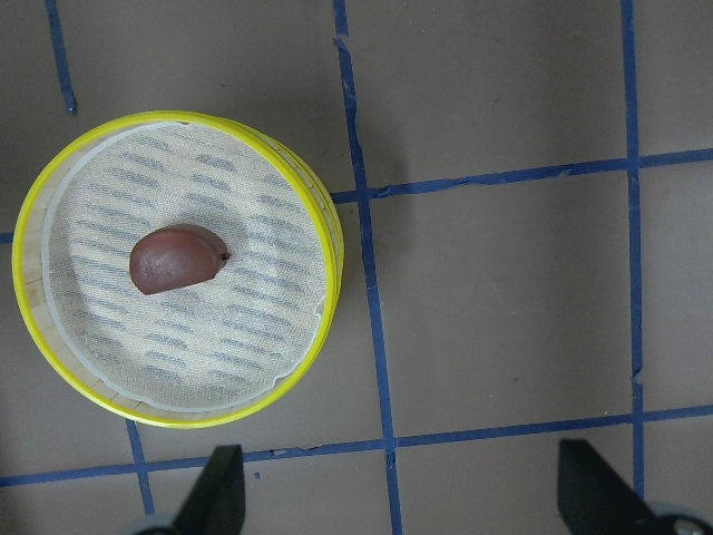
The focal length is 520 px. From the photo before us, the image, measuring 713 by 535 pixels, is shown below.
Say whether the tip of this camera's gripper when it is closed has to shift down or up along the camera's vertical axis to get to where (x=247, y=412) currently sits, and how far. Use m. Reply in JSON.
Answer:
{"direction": "down", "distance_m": 0.046}

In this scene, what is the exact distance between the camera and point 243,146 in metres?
0.366

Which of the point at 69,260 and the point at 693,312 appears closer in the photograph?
the point at 69,260

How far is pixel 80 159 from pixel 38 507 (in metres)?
0.382

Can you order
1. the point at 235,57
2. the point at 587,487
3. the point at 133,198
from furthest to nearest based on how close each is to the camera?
the point at 235,57 > the point at 133,198 > the point at 587,487

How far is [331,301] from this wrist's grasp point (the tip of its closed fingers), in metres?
0.202

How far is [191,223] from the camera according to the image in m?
0.381

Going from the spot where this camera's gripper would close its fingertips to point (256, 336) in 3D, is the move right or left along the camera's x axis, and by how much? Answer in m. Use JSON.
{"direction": "left", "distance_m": 0.089}

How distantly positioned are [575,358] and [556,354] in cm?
1.8

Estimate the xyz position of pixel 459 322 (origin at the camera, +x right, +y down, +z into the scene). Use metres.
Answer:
(0.093, 0.051, 0.477)

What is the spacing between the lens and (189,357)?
396 mm

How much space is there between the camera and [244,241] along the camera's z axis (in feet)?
1.254

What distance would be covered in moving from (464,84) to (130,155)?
27.3 cm

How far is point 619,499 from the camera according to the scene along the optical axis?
11.3 cm

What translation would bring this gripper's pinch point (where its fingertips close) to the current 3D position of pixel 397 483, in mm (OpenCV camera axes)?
(26, 153, 347)

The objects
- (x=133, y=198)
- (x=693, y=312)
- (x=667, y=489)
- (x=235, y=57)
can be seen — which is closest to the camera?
(x=133, y=198)

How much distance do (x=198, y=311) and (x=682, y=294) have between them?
1.384 feet

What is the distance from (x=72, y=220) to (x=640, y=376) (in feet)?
1.645

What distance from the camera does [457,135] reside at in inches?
17.65

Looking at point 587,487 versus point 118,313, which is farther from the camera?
point 118,313

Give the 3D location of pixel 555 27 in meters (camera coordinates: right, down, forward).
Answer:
(0.164, -0.201, 0.432)

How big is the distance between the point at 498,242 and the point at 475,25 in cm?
18.5

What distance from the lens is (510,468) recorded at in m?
0.502

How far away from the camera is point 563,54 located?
43.5 cm

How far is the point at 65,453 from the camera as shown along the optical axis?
0.508 metres

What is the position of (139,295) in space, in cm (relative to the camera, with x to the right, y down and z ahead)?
(-16.4, 2.1, 38.8)
